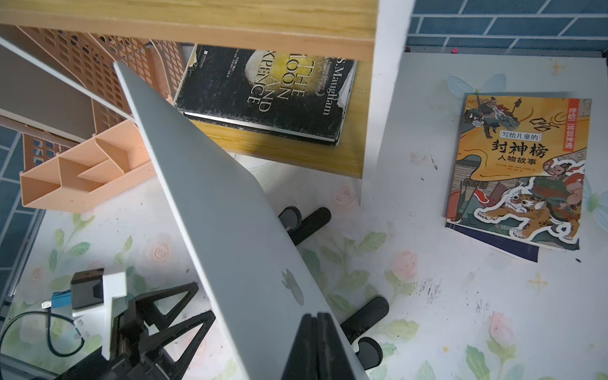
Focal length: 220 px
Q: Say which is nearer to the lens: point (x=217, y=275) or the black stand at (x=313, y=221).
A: point (x=217, y=275)
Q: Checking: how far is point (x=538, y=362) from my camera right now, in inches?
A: 12.4in
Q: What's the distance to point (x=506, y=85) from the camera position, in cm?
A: 42.3cm
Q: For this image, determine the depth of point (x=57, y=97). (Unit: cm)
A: 42.7cm
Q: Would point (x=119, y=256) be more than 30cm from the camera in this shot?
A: yes
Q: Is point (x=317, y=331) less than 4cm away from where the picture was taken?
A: no
